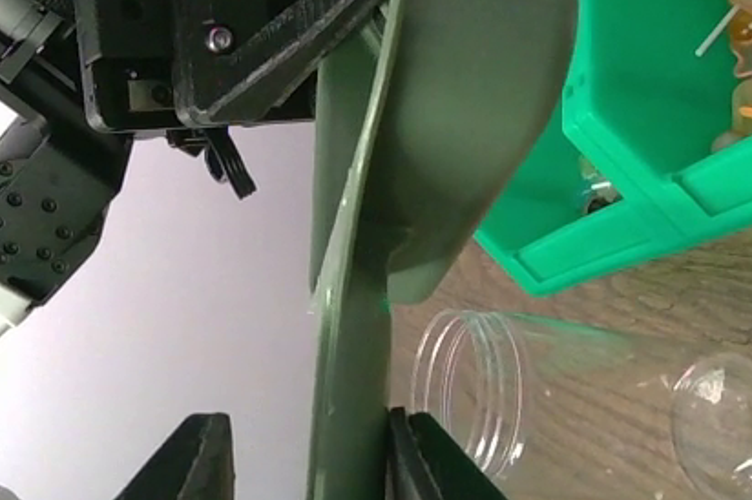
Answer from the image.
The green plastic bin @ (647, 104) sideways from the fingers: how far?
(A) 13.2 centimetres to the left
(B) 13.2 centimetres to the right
B
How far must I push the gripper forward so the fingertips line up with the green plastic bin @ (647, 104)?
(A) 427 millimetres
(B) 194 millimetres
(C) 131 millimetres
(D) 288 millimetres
B
